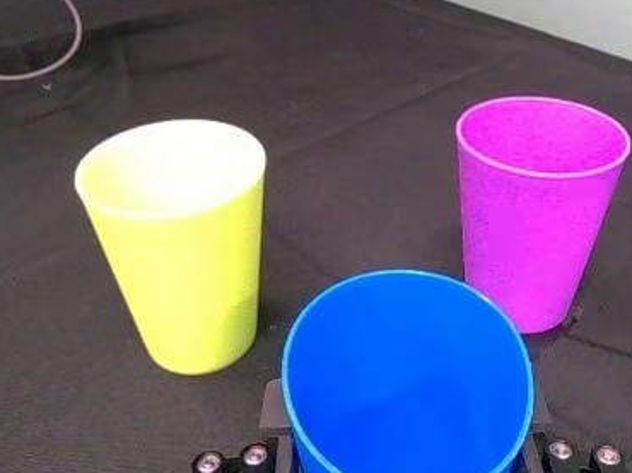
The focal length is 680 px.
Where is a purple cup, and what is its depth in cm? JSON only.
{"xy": [542, 204], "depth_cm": 23.0}
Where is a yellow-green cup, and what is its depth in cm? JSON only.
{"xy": [173, 239], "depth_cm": 20.9}
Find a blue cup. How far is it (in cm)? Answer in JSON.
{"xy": [407, 410], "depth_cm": 18.7}
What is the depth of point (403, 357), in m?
0.180
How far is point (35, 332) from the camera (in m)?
0.276
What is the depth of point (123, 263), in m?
0.221
